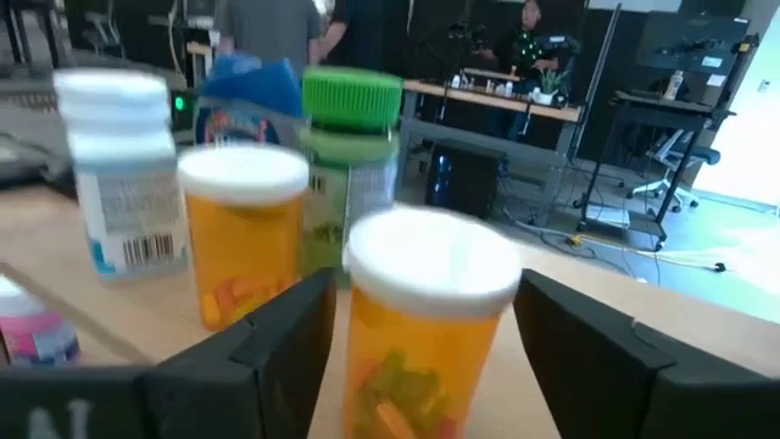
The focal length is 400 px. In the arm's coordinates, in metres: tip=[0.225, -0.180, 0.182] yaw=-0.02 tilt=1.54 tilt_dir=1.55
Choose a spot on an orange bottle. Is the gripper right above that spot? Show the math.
Orange bottle: at (425, 320)
Spot straight below the gripper: (425, 285)
Error right in the image ~ -0.003 m
Error up in the image ~ -0.023 m
Image right, in the arm's axes = (cos(yaw), sin(yaw)) = (cos(-0.02), sin(-0.02)) = (1.000, -0.020)
Image up, in the arm's axes = (-sin(yaw), cos(yaw)) = (0.020, 1.000)
Move = error right * image right + error up * image up = -0.003 * (1.000, -0.020) + (-0.023) * (0.020, 1.000) = (-0.003, -0.023) m
Target = tip + move = (0.225, -0.180) + (-0.003, -0.023) = (0.222, -0.203) m
Distance to move = sqrt((-0.003)**2 + (-0.023)**2) = 0.023 m
Lined up (within 0.02 m)? 0.023 >= 0.02, so no
